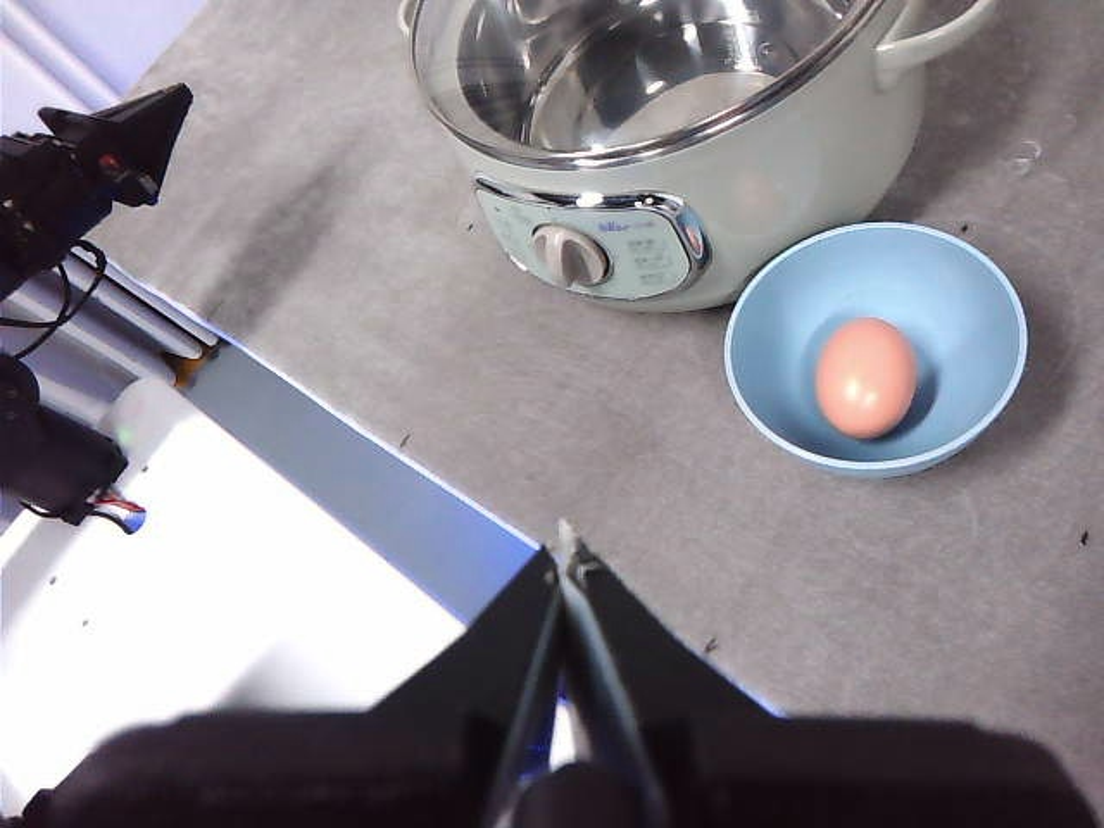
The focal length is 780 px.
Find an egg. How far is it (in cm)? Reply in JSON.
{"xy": [868, 361], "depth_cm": 34.7}
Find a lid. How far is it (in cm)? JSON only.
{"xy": [561, 85], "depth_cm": 45.0}
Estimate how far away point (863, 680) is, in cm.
33.3
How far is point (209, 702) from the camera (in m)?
0.448
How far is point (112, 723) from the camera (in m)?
0.463
